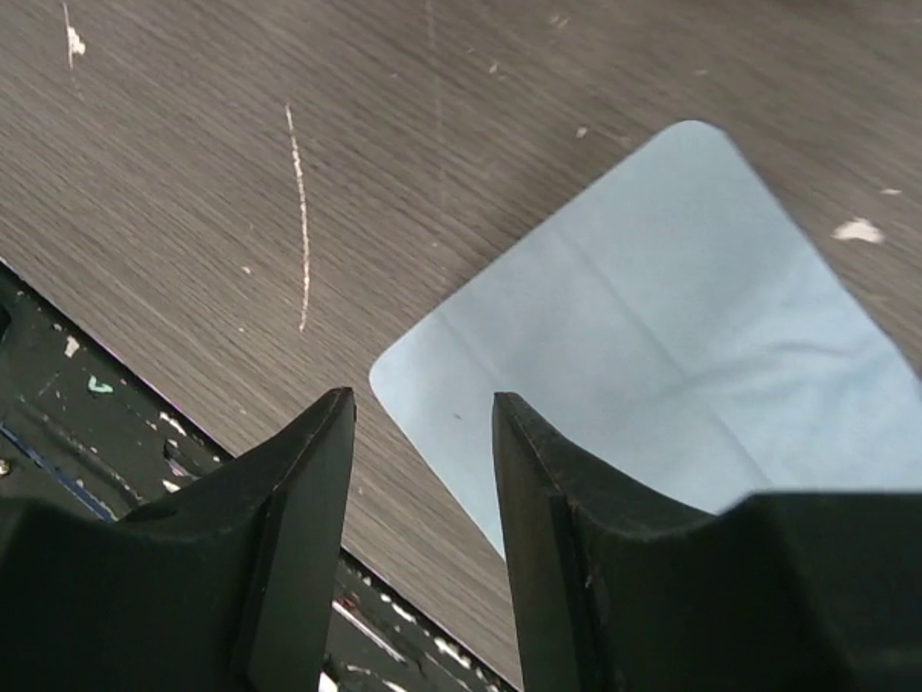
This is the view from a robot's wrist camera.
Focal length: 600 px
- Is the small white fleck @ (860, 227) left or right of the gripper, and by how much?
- 4.8 inches to the right.
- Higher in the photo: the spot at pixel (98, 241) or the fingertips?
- The spot at pixel (98, 241).
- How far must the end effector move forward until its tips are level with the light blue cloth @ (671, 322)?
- Approximately 1.5 inches.
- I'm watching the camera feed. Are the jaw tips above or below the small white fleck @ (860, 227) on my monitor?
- Below.
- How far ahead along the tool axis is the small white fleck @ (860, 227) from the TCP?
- Approximately 1.9 inches.
